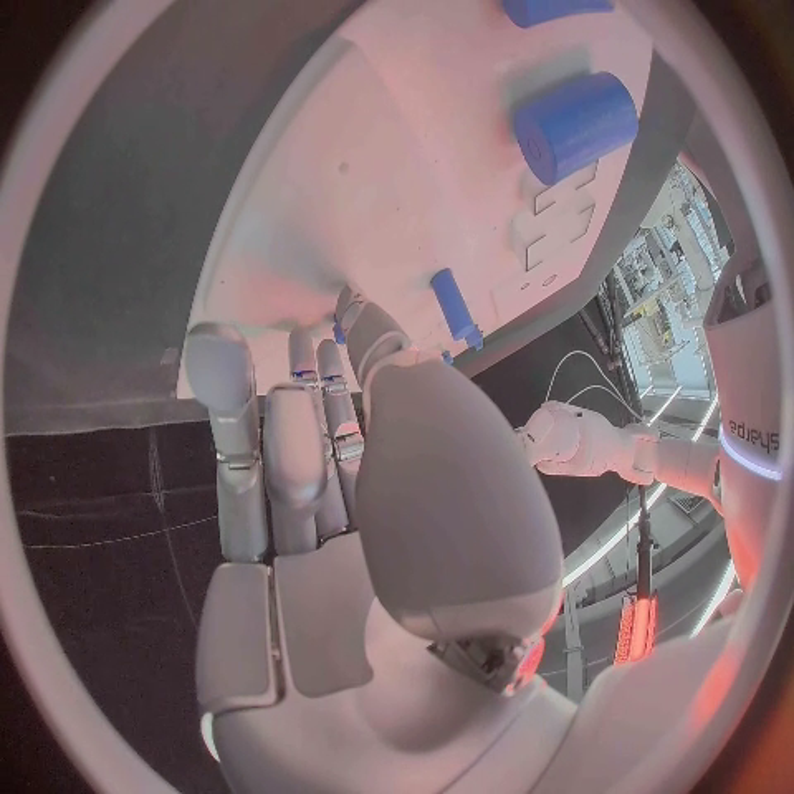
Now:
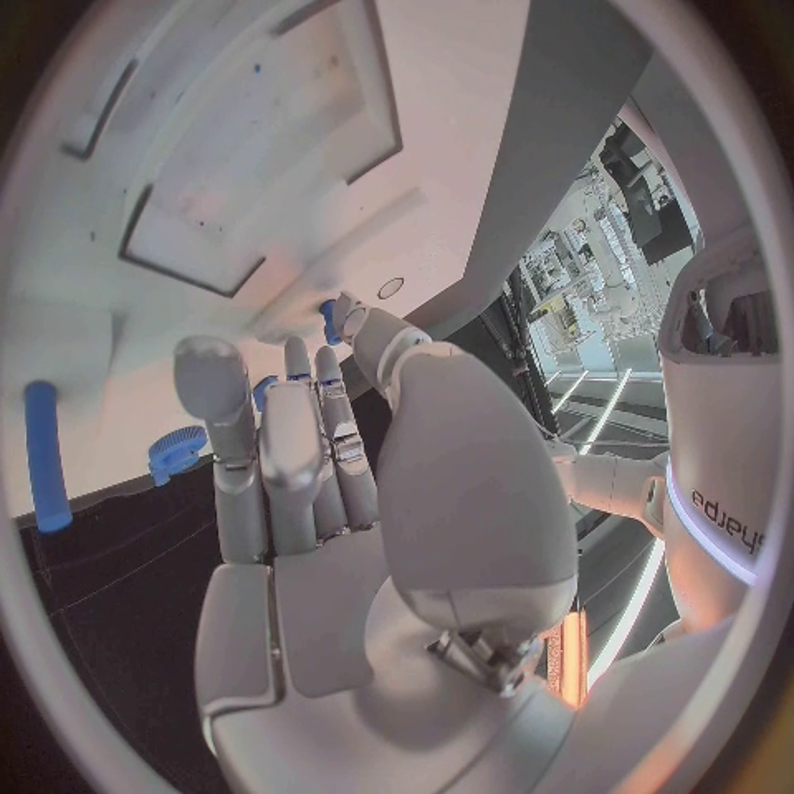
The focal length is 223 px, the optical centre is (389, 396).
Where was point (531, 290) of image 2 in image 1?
[624, 291]
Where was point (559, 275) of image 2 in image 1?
[652, 275]
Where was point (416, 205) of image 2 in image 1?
[570, 242]
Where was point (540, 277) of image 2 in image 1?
[632, 276]
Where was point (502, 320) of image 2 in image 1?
[598, 317]
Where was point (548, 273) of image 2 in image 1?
[641, 273]
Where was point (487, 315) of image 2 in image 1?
[585, 311]
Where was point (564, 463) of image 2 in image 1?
[649, 440]
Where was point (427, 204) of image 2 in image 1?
[574, 241]
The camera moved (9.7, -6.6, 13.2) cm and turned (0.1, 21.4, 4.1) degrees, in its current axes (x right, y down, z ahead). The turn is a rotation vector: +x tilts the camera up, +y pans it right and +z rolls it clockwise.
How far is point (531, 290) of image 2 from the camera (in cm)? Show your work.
Match in image 1: (624, 291)
Lens distortion: too large to triangulate
Depth by eye ≈ 240.1 cm
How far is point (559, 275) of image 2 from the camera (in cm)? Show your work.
Match in image 1: (652, 275)
Lens distortion: too large to triangulate
Depth by eye ≈ 253.8 cm
